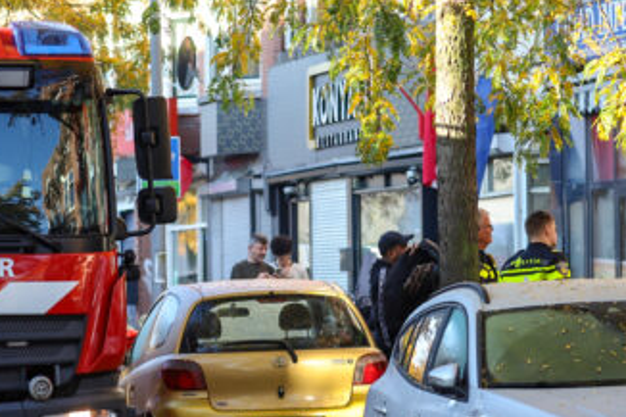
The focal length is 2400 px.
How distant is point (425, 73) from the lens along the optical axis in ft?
57.5

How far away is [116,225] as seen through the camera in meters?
12.9

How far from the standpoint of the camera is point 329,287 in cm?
1671

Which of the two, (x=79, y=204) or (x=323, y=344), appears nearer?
(x=79, y=204)

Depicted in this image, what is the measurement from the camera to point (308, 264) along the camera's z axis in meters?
40.4

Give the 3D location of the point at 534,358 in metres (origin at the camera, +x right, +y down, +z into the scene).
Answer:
(1.03, 0.70, 11.31)

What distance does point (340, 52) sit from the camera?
17.1 m

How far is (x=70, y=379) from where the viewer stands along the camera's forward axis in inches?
498

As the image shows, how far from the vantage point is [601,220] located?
28.0m

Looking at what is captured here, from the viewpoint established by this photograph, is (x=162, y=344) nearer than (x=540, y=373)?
No

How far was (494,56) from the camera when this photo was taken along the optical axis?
16.7 metres

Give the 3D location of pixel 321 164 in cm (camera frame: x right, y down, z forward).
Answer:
(14, -71, 3883)

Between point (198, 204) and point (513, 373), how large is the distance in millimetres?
36081

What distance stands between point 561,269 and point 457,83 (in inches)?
59.3

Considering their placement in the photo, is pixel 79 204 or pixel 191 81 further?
pixel 191 81

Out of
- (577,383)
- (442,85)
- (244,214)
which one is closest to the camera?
(577,383)

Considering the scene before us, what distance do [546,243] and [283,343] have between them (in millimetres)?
1907

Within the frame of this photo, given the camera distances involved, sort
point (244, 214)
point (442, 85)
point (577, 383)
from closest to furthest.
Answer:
point (577, 383) < point (442, 85) < point (244, 214)

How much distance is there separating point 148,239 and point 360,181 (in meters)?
13.9

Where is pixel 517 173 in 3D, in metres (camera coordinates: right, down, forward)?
(2.58, -0.44, 30.59)

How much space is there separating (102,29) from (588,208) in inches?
359

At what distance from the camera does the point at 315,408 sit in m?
16.0

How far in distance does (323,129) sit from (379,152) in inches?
853
